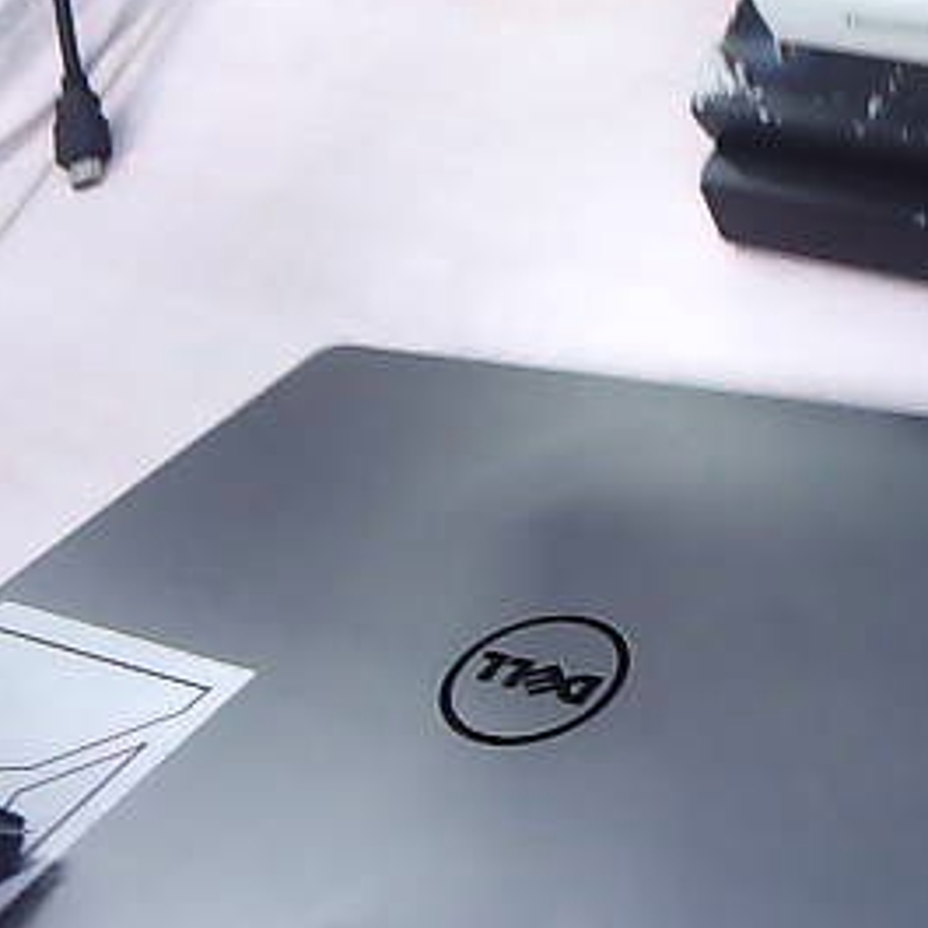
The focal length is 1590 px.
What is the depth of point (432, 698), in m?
0.33
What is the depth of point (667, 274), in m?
0.47
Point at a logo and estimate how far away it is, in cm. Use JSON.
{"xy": [534, 677], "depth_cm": 32.9}
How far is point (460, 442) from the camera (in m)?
0.42
